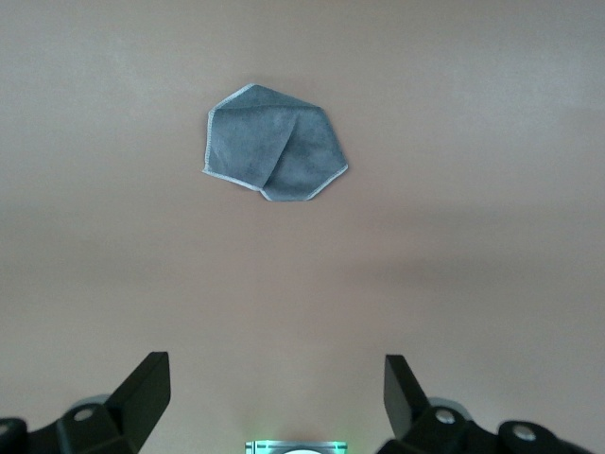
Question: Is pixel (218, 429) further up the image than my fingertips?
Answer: No.

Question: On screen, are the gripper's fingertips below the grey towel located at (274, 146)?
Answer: Yes.

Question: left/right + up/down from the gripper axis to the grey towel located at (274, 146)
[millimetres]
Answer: You'd move 30 millimetres to the left and 137 millimetres up.

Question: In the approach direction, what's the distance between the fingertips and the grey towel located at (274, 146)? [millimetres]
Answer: 396 millimetres along the approach axis.

